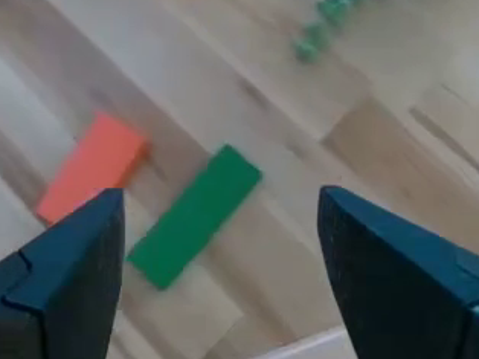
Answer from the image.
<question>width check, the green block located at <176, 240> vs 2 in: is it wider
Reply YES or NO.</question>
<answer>NO</answer>
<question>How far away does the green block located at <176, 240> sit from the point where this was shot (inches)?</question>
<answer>9.6 in</answer>
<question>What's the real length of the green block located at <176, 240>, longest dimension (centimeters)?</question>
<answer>7.5 cm</answer>
